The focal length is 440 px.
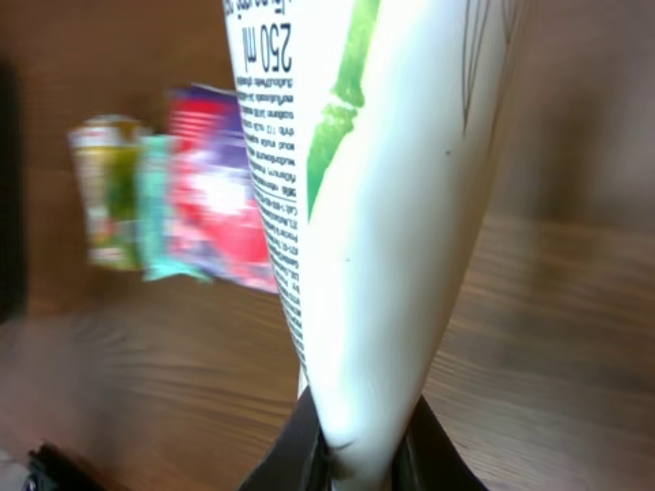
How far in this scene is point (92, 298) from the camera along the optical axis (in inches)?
20.21

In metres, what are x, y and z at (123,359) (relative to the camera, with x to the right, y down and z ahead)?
(-0.216, 0.122, 0.489)

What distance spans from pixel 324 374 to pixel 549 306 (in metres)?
0.21

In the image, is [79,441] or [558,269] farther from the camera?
[79,441]

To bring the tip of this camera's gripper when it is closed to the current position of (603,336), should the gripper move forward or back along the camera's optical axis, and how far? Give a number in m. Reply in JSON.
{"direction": "forward", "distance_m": 0.126}

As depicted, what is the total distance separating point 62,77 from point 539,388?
0.55m

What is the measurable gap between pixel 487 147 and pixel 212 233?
25.5 cm

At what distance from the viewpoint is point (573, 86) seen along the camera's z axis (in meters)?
0.22

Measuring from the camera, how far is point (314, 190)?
6.2 cm

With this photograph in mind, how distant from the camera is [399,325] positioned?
65 mm

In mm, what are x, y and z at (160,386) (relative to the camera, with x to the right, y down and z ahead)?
(-165, 141, 455)

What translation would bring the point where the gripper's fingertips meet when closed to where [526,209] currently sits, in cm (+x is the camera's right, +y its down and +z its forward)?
(10.3, -5.4, 14.3)

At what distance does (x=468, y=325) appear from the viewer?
10.36 inches

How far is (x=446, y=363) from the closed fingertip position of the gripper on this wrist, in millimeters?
196

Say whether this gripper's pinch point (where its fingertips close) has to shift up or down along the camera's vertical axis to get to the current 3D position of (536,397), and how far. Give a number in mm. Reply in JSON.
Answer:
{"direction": "down", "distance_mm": 53}

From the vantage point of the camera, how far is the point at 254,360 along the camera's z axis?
0.37 m

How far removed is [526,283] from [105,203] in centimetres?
34.0

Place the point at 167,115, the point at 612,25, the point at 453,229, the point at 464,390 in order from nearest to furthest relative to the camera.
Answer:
the point at 453,229
the point at 612,25
the point at 464,390
the point at 167,115

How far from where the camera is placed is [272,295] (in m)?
0.35

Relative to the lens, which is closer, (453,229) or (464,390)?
(453,229)

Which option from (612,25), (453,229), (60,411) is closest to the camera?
(453,229)

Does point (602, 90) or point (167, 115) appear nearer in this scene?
point (602, 90)

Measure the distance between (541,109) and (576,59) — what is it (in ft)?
0.10

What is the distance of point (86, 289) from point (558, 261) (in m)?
0.49

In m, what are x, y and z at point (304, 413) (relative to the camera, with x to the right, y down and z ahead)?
(-0.004, 0.029, 0.076)

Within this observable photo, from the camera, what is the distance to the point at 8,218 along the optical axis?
566mm

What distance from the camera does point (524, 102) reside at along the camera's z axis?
0.23 m
